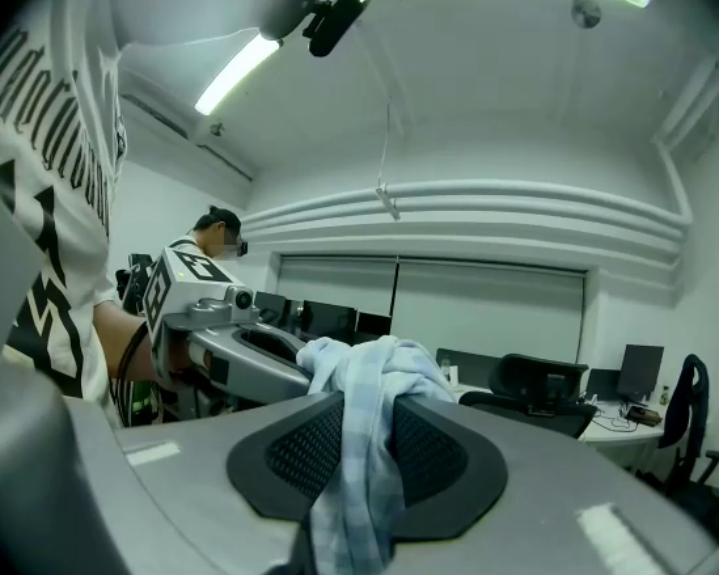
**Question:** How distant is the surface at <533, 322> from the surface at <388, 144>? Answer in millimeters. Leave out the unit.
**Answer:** 2170

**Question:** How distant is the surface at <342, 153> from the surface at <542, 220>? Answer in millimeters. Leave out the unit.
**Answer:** 2118

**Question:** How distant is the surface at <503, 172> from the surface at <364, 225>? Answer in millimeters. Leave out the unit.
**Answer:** 1303

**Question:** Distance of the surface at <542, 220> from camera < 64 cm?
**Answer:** no

